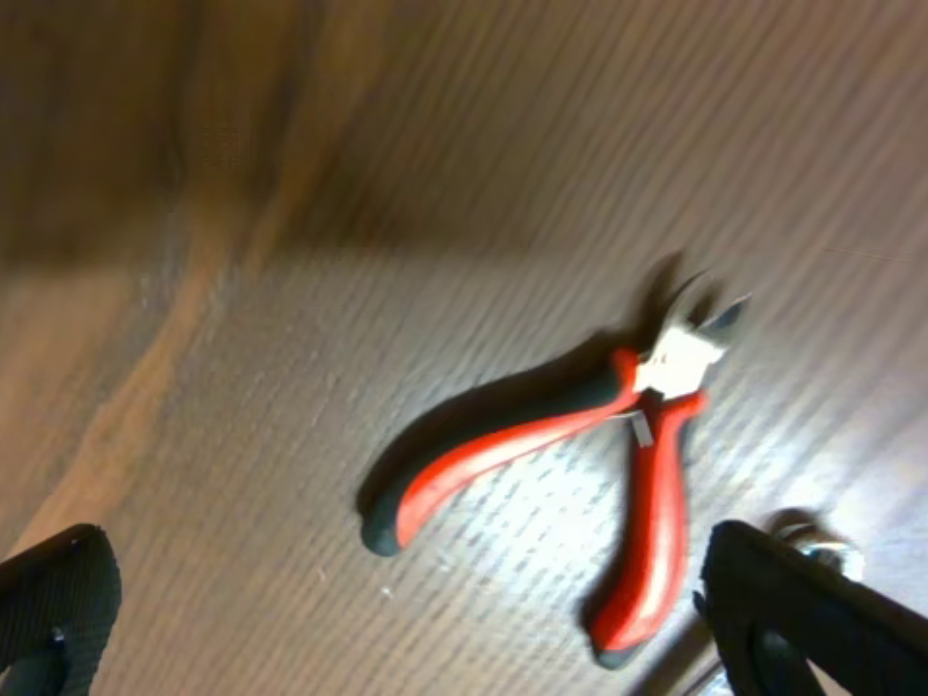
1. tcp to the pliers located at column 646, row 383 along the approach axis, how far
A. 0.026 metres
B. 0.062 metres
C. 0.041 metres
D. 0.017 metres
B
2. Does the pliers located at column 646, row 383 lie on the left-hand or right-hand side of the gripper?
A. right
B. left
A
